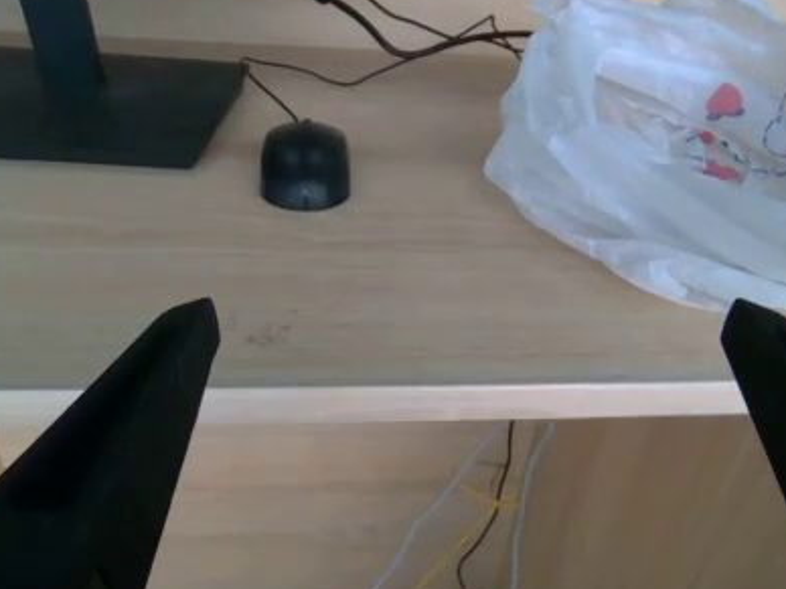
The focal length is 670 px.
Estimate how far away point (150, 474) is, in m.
0.10
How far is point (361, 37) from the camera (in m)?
0.65
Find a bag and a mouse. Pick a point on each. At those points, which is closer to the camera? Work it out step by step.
Bag: at (744, 154), depth: about 47.6 cm
Mouse: at (302, 152), depth: about 37.3 cm
Compare the depths: 37.3 < 47.6
Answer: mouse
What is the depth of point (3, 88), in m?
0.46
